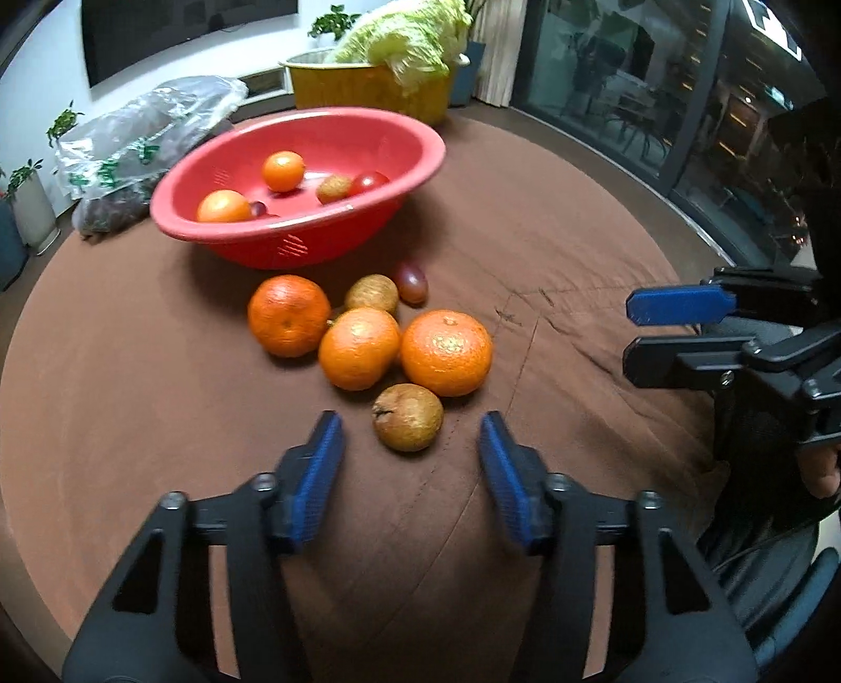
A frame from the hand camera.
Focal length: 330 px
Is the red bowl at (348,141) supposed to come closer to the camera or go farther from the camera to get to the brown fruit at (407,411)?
Closer
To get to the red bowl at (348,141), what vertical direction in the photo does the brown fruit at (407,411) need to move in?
Up
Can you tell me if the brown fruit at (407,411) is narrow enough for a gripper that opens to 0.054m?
Yep
